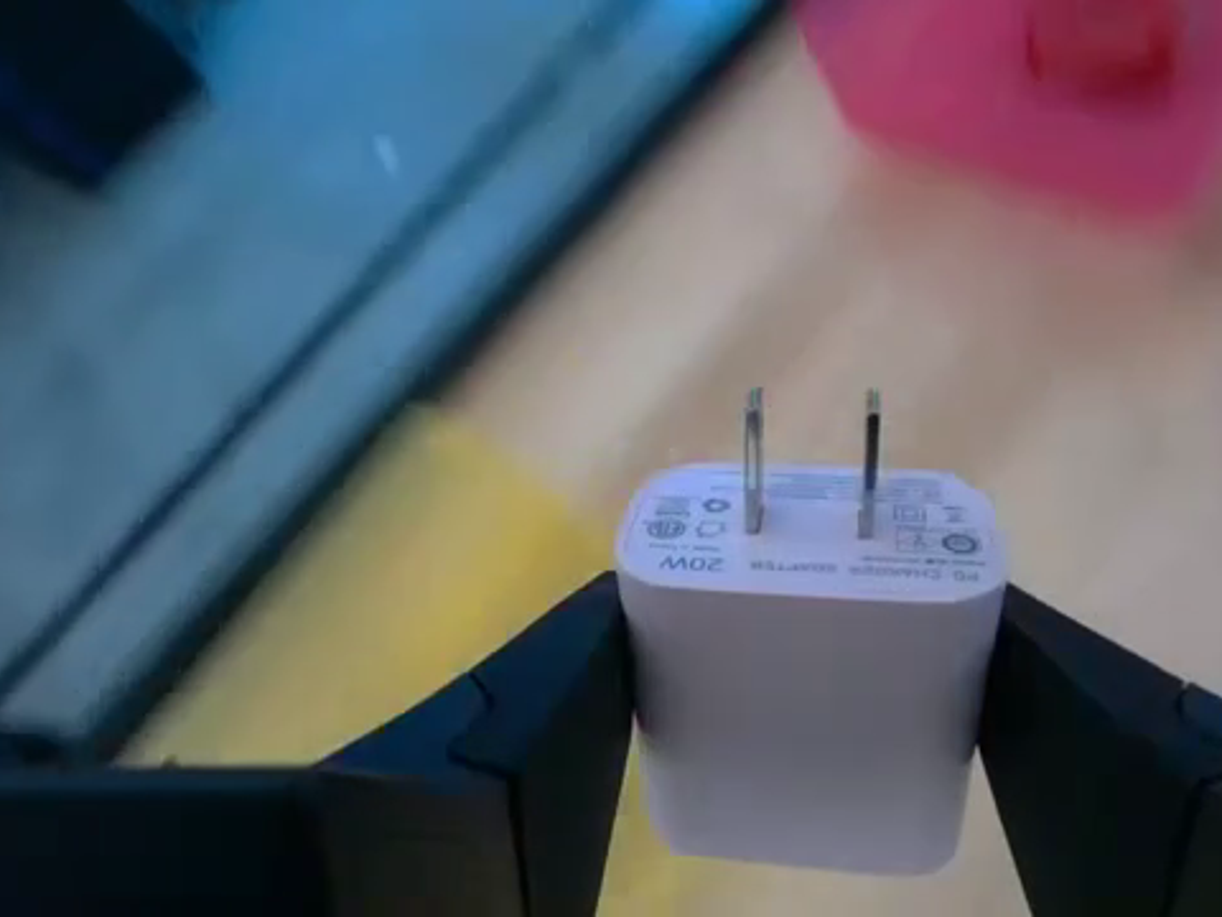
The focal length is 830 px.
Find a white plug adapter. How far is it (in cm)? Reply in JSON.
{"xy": [808, 574], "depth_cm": 8.3}
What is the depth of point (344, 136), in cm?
200.8
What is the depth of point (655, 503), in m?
0.096
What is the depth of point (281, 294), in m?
1.829
